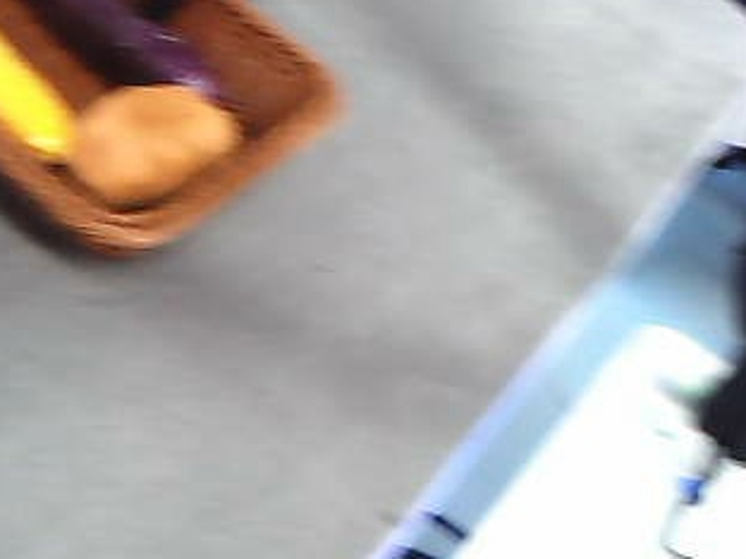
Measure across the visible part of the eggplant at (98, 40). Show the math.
Actual size ≈ 4.0 cm
Endpoints: (85, 61), (123, 3)
Size in pixels = √((123 - 85)² + (61 - 3)²) = 69 px
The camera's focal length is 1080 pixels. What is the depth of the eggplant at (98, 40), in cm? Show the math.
Depth = focal length · actual size / size in pixels = 1080 · 4.0 / 69 = 62.6 cm
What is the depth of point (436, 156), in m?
0.703
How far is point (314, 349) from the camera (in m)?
0.591
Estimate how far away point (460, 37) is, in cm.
77.6
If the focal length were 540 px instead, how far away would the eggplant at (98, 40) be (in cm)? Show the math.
Depth = focal length · actual size / size in pixels = 540 · 4.0 / 69 = 31.3 cm
